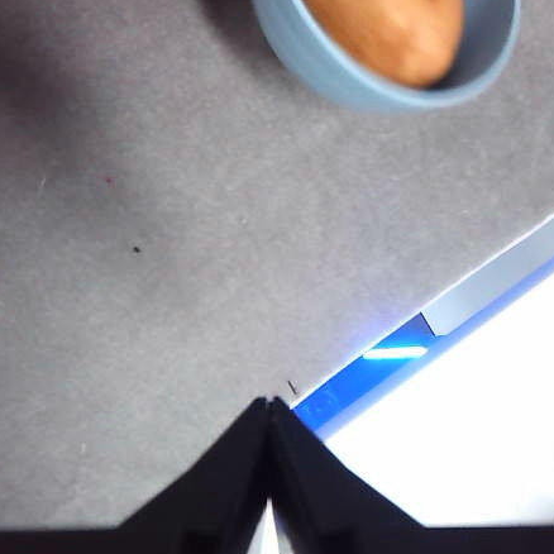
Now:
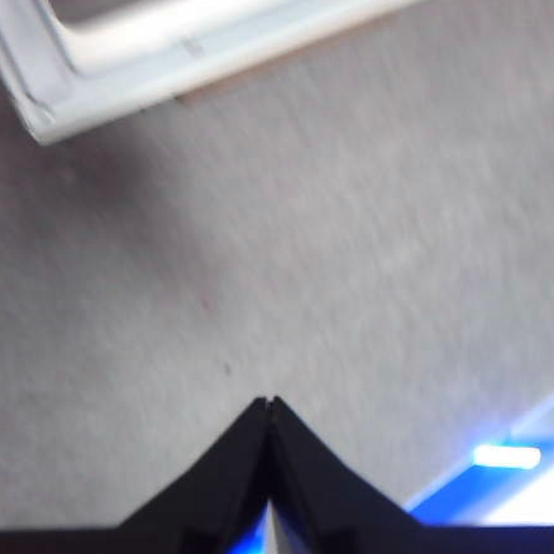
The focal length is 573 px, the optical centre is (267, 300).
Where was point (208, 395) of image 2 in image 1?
[116, 275]
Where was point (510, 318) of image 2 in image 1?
[426, 196]
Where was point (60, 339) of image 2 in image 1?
out of view
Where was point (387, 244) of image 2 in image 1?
[303, 119]
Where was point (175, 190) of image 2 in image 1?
[69, 52]
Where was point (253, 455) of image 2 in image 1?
on the gripper
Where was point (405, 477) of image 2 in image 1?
[321, 354]
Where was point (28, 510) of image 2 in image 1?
out of view
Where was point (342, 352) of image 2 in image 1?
[257, 231]
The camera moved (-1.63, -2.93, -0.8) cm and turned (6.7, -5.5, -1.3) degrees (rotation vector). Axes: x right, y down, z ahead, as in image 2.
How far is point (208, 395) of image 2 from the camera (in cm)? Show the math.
Same point in image 1: (116, 275)
Lens distortion: small
Corrected for the turn = (116, 275) rotated by (-6.7, 5.5, 1.3) degrees = (173, 339)
Disparity in y = 339 − 395 = -56 px
Pixels from centre = 339 − 300 = 39 px
Depth = (focal length × move down − pixels from centre × move ahead) / disparity = (573 × (-2.93) − 39 × (-0.8)) / (-56) = (-1678.89 − (-31.2)) / (-56) = -1647.69 / (-56) = 29.4 cm
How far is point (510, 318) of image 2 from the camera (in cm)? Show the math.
Same point in image 1: (426, 196)
Lens distortion: small
Corrected for the turn = (426, 196) rotated by (-6.7, 5.5, 1.3) degrees = (486, 266)
Disparity in y = 266 − 318 = -52 px
Pixels from centre = 266 − 300 = -34 px
Depth = (focal length × move down − pixels from centre × move ahead) / disparity = (573 × (-2.93) − (-34) × (-0.8)) / (-52) = (-1678.89 − 27.2) / (-52) = -1706.09 / (-52) = 32.8 cm
